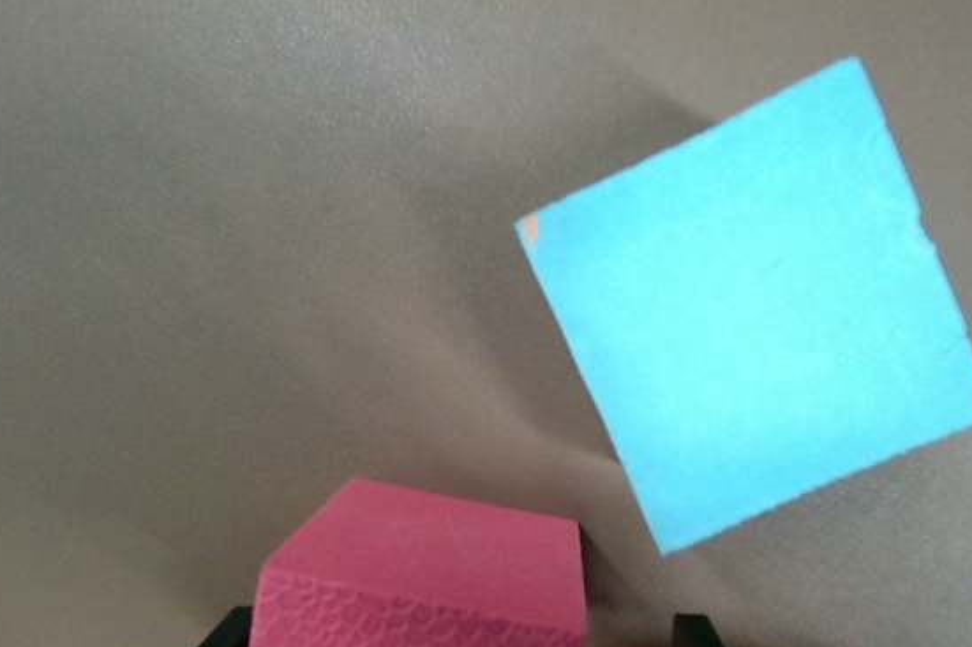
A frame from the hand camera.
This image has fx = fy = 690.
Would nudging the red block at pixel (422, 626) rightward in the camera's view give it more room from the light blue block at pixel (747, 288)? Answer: no
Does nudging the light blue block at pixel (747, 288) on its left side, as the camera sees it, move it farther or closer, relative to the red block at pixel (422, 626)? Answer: farther
